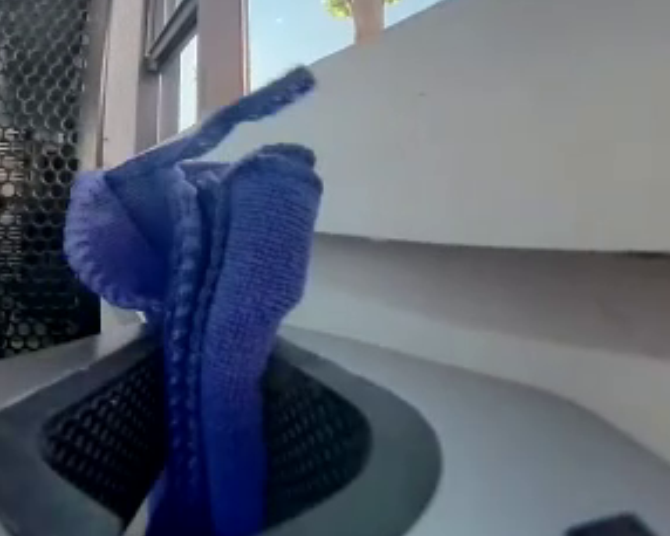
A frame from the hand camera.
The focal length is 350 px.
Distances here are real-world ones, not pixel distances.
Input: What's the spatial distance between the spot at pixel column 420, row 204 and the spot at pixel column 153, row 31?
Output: Best guess: 1.99 m.
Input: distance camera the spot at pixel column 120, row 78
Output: 1.43 m, roughly.
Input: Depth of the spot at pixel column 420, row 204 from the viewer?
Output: It's about 0.16 m away.
